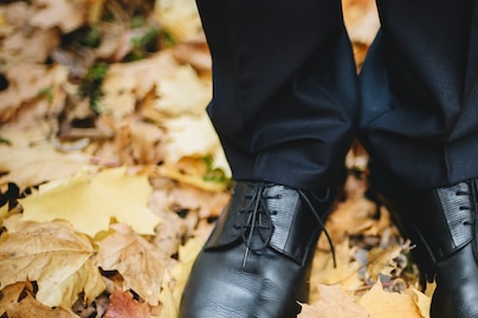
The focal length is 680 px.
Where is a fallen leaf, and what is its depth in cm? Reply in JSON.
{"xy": [95, 201], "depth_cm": 61.5}
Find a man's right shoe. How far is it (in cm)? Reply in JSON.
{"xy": [249, 285], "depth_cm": 53.3}
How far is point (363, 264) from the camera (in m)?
0.614
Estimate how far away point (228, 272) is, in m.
0.540
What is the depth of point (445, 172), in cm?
55.2
